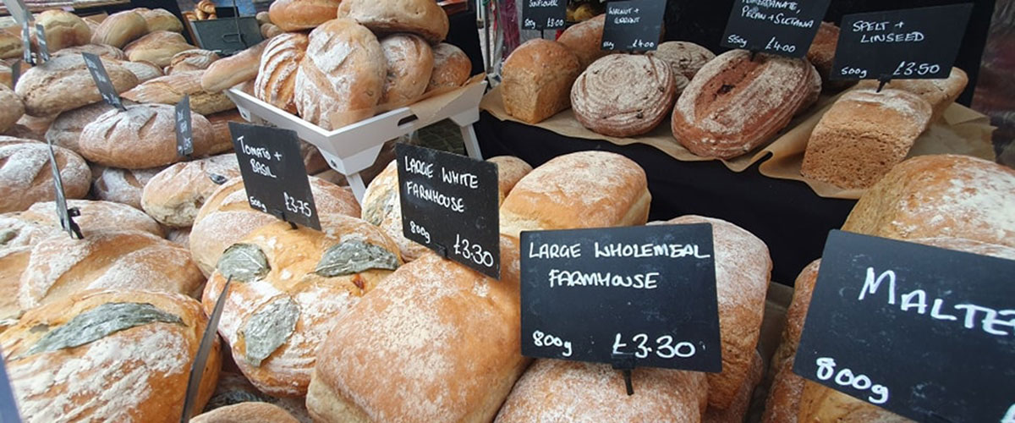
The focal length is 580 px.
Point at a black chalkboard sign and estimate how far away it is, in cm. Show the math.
Pixel: (622, 296)
Opposite edges: (523, 288), (717, 306)
Size in pixels = √((717 − 523)² + (306 − 288)²) = 195 px
True size ≈ 14.9 cm
Depth = focal length × true size / size in pixels = 580 × 14.9 / 195 = 44.3 cm
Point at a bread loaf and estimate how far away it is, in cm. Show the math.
Pixel: (293, 294)
Opposite edges: (233, 357), (366, 223)
Size in pixels = √((366 − 233)² + (357 − 223)²) = 189 px
True size ≈ 18.5 cm
Depth = focal length × true size / size in pixels = 580 × 18.5 / 189 = 56.8 cm
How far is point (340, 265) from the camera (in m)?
0.584
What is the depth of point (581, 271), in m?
0.453
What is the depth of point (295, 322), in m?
0.541
